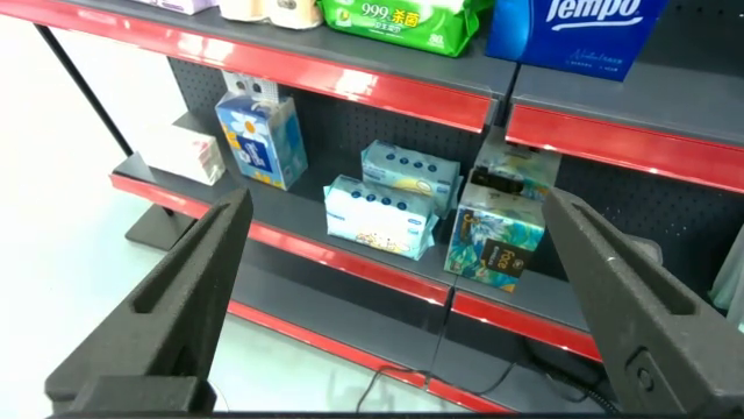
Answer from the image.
Consider two statements: the green tissue pack at (430,25) is to the right of the blue pack at (579,36), and the green tissue pack at (430,25) is to the left of the blue pack at (579,36). Which statement fails, the first claim or the second claim? Answer in JSON. Answer: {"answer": "the first claim"}
Would the test x > width / 2 evaluate to true for the blue box at (259,122)? Answer in JSON. Answer: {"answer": "no"}
Sorting the image centre and the blue box at (259,122) by x descending, which comes first, the object or the centre? Answer in JSON. Answer: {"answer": "the centre"}
Would the teal patterned box at (500,222) be left of centre in a horizontally flipped copy of this image? Answer in JSON. Answer: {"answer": "yes"}
